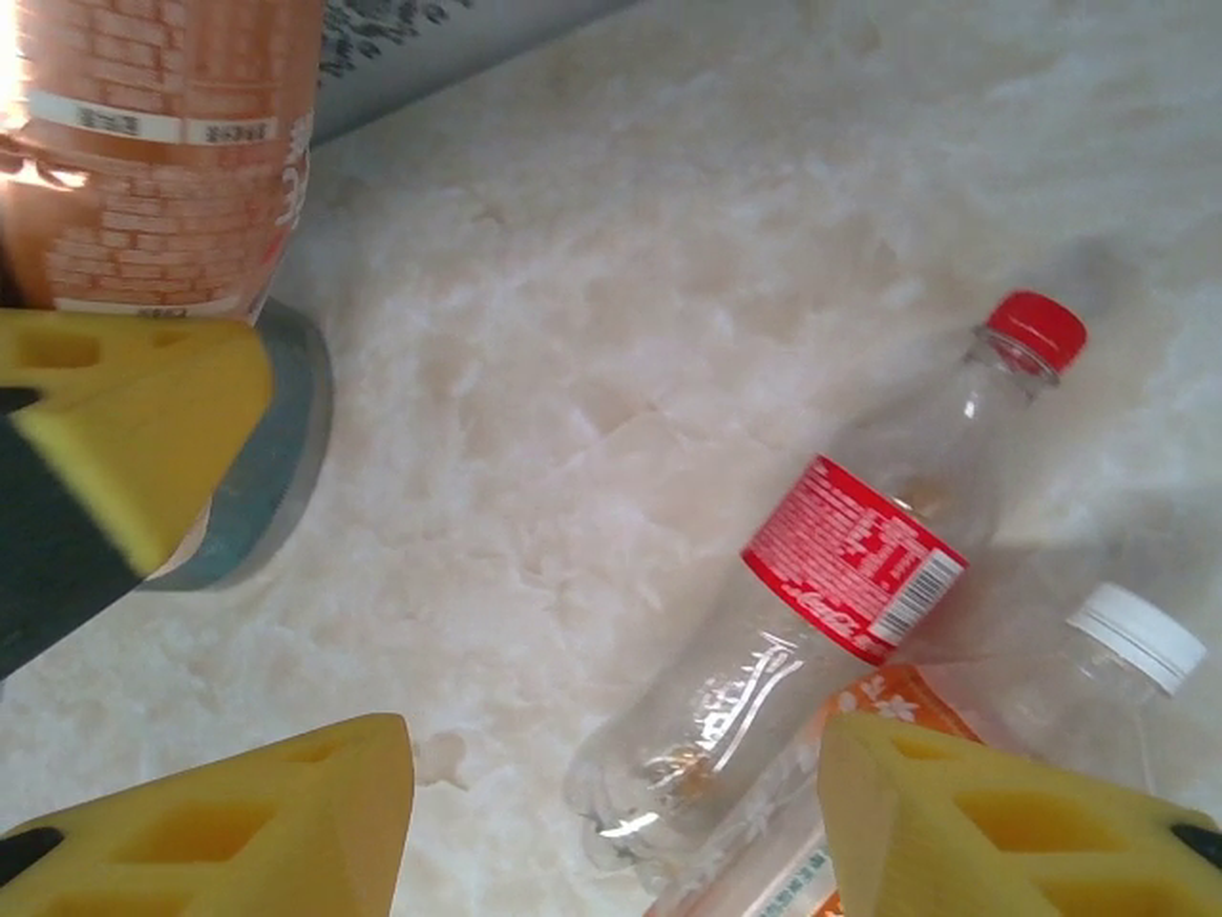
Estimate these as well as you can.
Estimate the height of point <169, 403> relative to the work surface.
about 245 mm
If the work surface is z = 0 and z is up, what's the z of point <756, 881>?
about 78 mm
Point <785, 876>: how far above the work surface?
about 78 mm
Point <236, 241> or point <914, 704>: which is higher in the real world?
point <236, 241>
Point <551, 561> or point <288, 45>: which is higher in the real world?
point <288, 45>
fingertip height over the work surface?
about 214 mm
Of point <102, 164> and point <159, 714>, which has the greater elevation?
point <102, 164>
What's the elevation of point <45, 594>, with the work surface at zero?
about 249 mm
